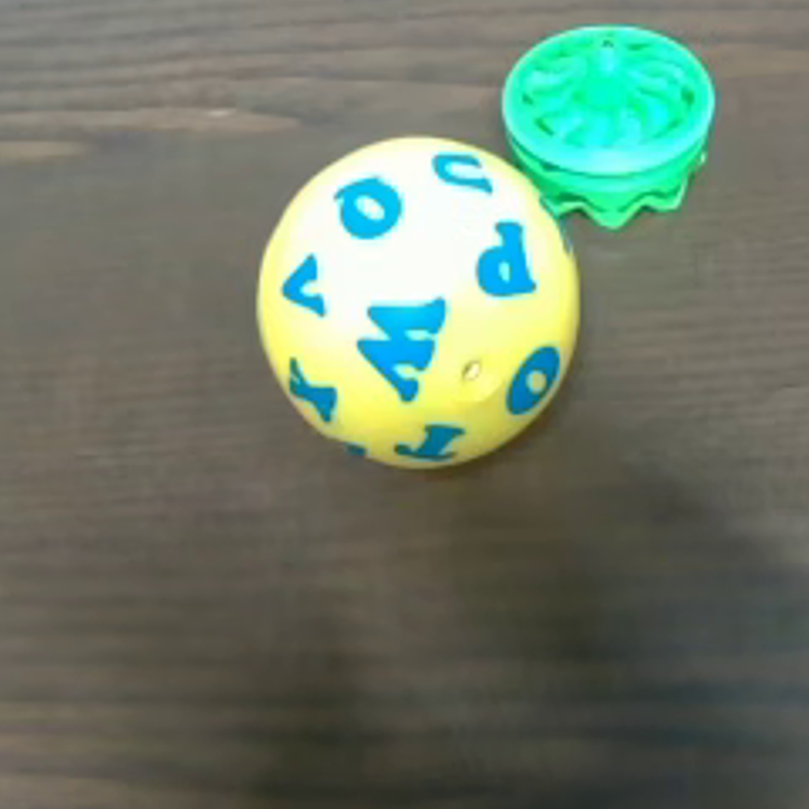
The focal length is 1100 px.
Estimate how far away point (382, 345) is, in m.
0.192
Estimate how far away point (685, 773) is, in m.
0.194
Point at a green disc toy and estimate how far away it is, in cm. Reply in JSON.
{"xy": [605, 89], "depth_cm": 27.2}
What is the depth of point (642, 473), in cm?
23.1
